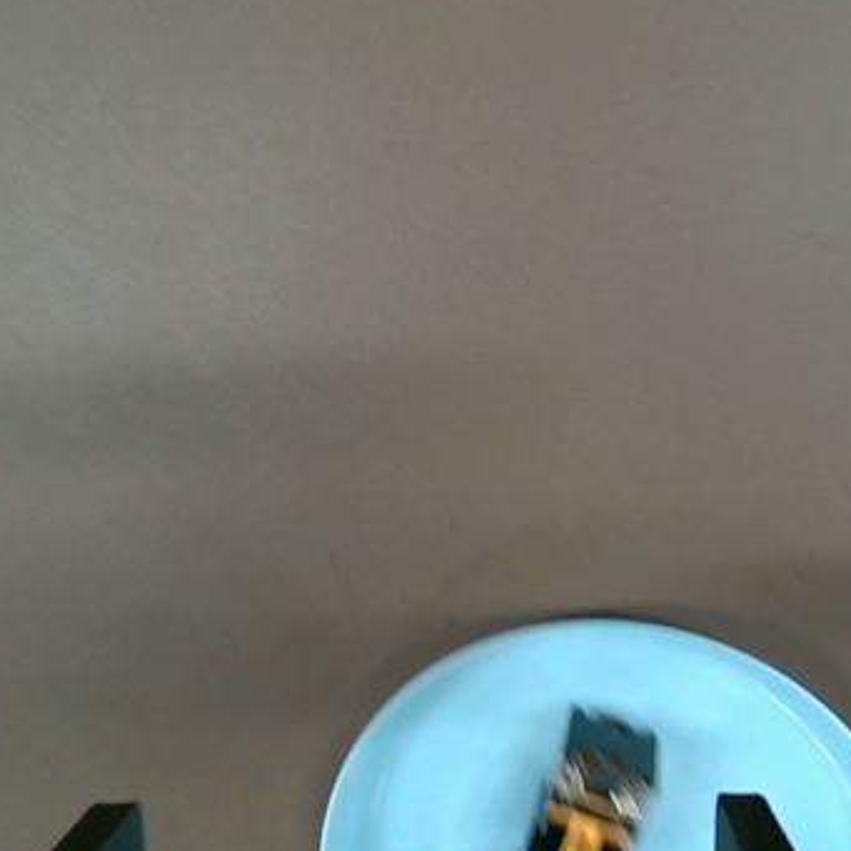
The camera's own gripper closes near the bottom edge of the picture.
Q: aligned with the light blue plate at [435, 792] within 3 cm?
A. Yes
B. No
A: B
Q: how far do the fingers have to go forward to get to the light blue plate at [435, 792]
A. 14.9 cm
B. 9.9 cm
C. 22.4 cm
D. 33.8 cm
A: A
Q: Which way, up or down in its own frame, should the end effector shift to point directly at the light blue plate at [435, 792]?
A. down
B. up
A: A
